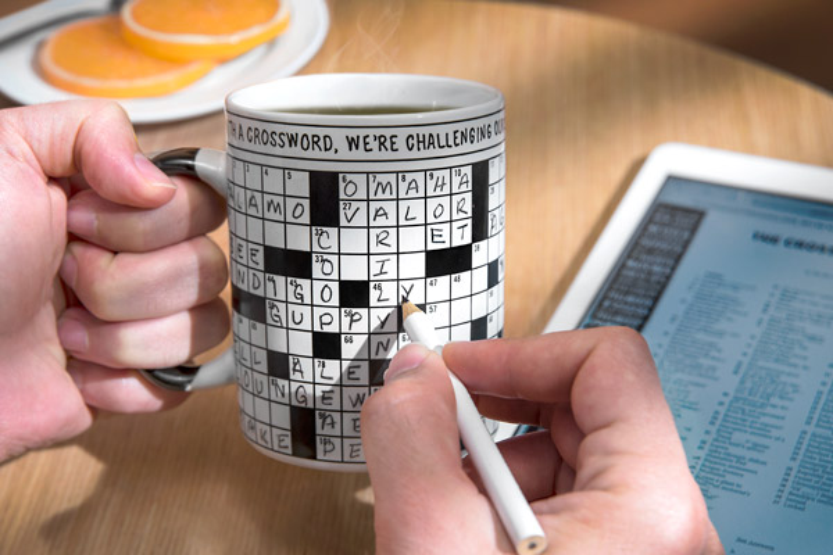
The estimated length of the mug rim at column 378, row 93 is 0.084 m.
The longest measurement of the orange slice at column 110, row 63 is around 0.077 m.
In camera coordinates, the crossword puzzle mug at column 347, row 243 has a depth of 0.375 m.
